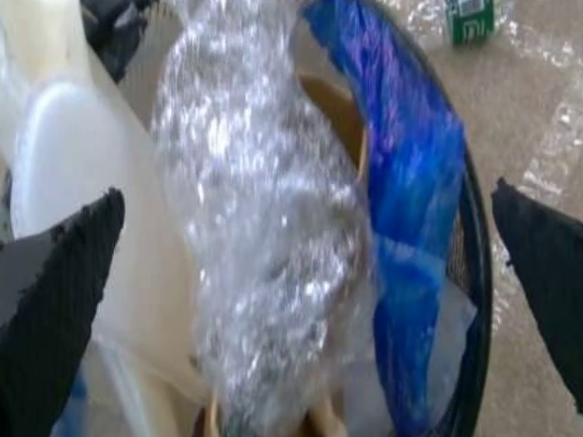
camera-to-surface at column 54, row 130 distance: 18.4 centimetres.
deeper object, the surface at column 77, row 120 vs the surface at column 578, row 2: The surface at column 578, row 2.
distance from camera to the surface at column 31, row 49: 19.0 centimetres.
